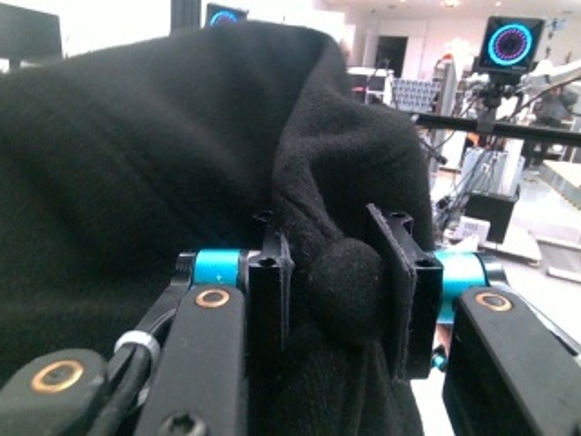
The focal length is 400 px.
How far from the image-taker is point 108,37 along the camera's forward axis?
11.683 ft

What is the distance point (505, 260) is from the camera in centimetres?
291.7

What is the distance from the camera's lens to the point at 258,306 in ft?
0.27

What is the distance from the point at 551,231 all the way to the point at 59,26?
15.016 ft

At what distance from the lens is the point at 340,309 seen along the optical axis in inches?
3.28

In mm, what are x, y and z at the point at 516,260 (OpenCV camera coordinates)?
(1696, 320, 2936)

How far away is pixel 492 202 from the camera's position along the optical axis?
2.99 meters

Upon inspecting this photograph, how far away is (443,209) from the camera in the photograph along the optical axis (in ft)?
10.41

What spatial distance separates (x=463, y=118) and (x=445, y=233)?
2093mm

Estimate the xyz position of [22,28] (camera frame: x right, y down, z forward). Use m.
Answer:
(-1.921, -1.363, 2.807)

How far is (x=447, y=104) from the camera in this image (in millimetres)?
2278

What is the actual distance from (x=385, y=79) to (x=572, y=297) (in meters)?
1.97

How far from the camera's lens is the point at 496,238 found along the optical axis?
3.04m

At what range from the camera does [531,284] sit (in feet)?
8.41

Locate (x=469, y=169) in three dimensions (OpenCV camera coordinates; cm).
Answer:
(150.3, -40.4, 329.7)

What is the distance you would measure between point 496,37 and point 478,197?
2.25 meters

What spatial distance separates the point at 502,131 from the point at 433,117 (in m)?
0.20
